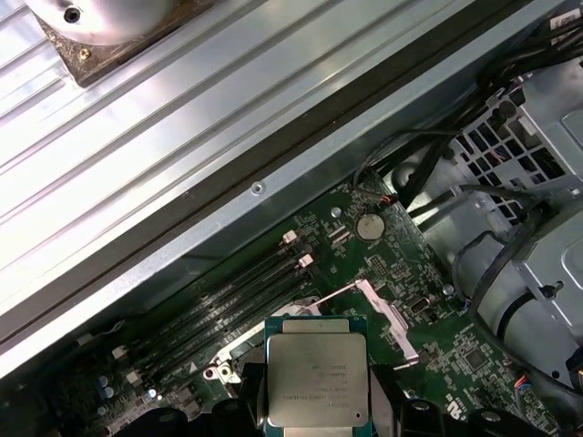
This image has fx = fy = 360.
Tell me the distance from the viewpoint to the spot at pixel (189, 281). The photo places the spot at pixel (189, 281) at a depth of 27.3 cm.
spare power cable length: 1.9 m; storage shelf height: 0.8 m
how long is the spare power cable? the spare power cable is 1.9 m long.
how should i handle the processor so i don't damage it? hold it by its edges and don't touch the contacts underneath.
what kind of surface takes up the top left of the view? it's a shiny, ridged silver metal surface.
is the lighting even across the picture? no, the metal at the upper left is bright and glaring while the lower left is quite dark.
